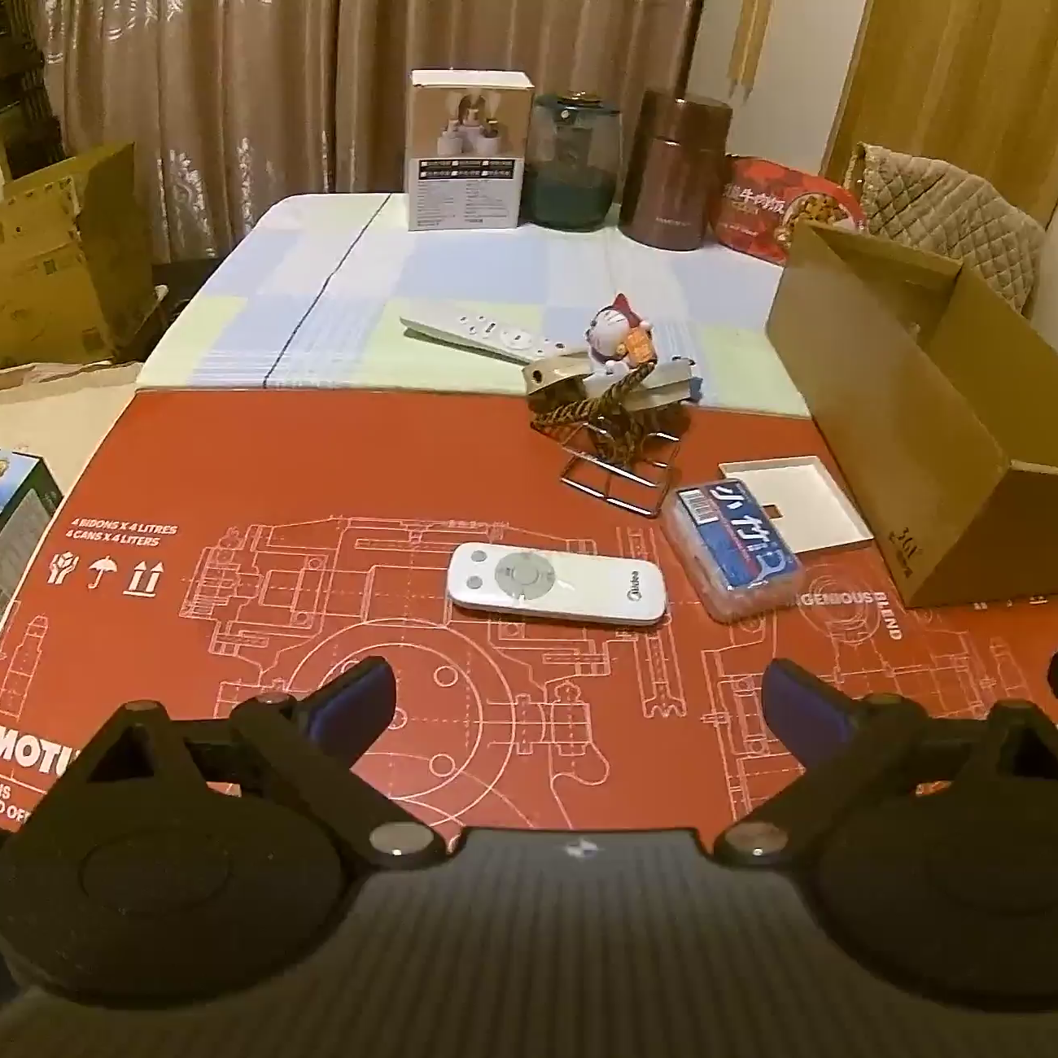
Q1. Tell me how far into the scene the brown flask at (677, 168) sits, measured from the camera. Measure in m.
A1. Approximately 0.618 m.

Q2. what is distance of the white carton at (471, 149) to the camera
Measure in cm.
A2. 58.2 cm or so.

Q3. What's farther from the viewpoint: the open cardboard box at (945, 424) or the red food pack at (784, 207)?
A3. It's the red food pack.

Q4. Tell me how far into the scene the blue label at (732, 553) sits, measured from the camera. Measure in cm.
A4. Approximately 33.6 cm.

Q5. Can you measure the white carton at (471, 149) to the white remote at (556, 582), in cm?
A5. The distance is about 52.5 cm.

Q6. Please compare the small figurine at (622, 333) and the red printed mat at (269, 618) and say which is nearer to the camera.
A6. The red printed mat is closest.

